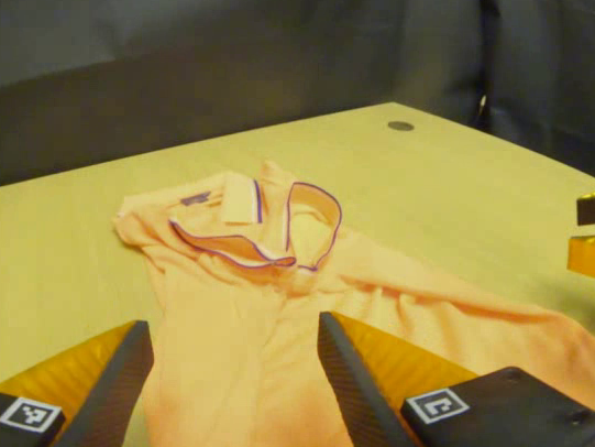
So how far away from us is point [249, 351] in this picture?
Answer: 0.272 metres
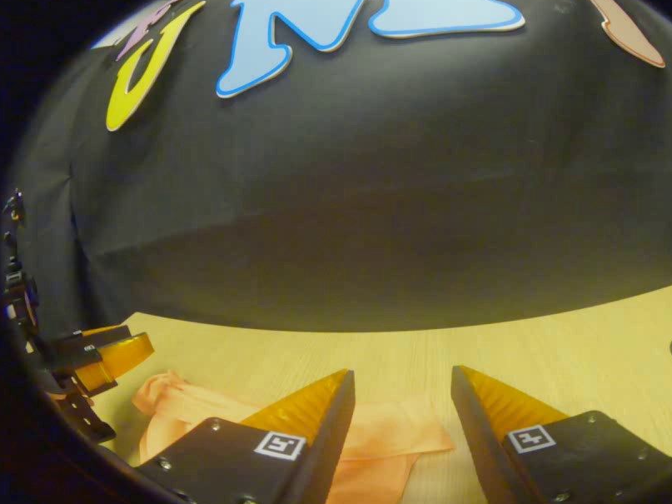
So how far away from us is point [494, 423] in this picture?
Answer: 0.065 metres
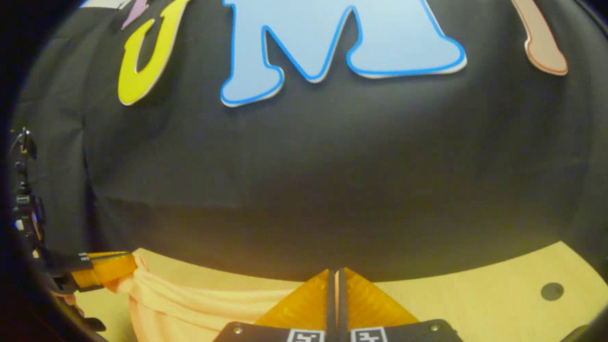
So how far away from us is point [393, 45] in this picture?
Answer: 0.208 metres
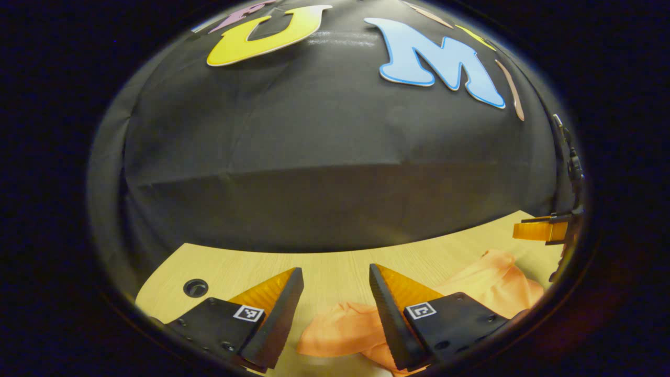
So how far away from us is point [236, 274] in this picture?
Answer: 0.257 metres
